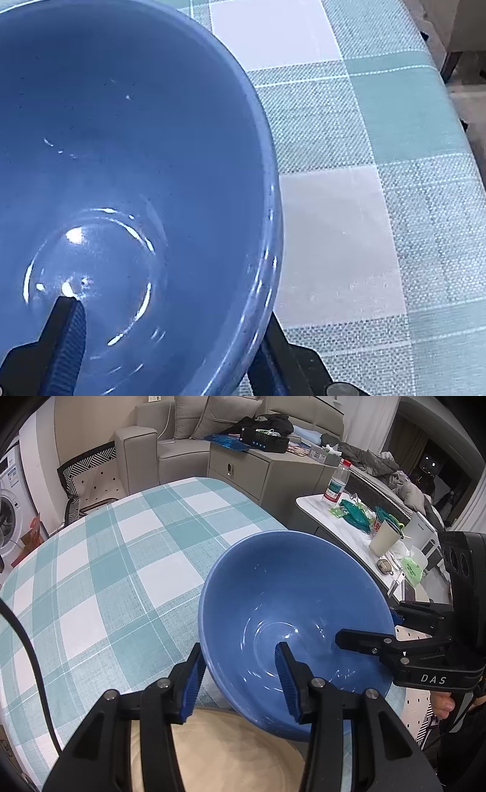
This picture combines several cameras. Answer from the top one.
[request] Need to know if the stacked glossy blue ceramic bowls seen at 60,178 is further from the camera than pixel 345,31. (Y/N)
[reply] N
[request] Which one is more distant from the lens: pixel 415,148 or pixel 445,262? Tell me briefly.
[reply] Looking at pixel 415,148 and pixel 445,262, the one further back is pixel 415,148.
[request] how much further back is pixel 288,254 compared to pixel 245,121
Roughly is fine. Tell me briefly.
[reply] Along the optical axis, pixel 288,254 is offset behind pixel 245,121 by 0.10 metres.
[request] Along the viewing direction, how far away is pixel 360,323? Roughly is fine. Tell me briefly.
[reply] The camera sees pixel 360,323 at a depth of 0.18 metres.
